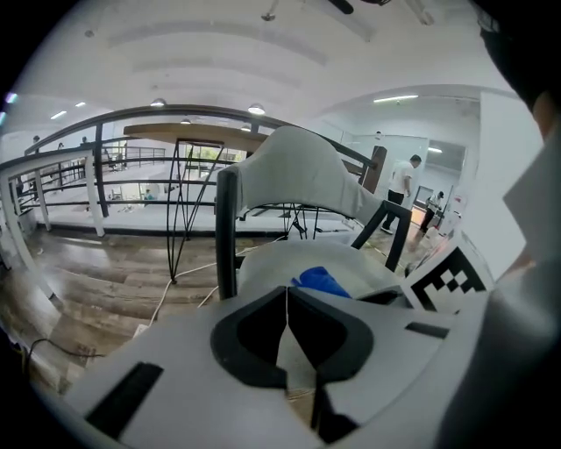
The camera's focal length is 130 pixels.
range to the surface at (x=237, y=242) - 1.07 m
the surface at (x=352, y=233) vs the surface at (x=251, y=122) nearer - the surface at (x=251, y=122)
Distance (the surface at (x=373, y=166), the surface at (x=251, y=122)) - 1.61 m
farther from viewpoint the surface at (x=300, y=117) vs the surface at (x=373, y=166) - the surface at (x=300, y=117)
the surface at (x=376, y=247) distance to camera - 1.54 m
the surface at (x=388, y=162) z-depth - 2.82 m
